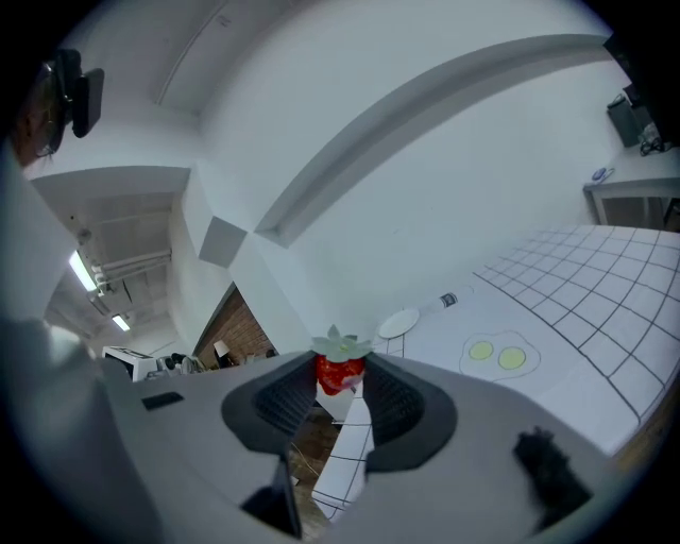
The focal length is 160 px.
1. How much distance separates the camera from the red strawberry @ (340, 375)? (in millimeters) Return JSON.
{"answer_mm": 95}
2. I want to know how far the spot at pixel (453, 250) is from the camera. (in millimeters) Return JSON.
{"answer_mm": 571}
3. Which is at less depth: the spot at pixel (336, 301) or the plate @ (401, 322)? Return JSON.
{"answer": "plate @ (401, 322)"}
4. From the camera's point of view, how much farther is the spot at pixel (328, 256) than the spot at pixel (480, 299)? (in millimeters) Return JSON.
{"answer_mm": 471}
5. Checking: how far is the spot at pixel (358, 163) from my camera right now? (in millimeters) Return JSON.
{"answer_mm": 645}
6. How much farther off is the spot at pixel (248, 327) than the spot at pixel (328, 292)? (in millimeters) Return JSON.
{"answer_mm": 538}
